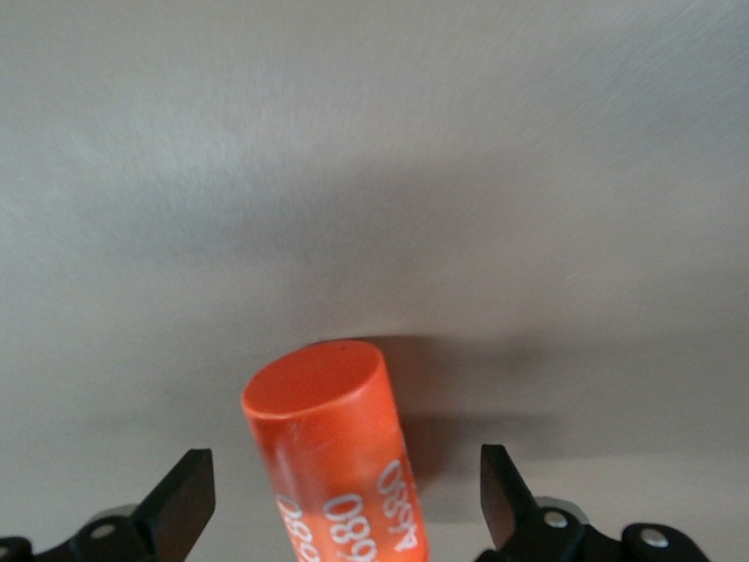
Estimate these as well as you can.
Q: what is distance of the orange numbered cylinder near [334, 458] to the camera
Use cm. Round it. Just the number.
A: 13
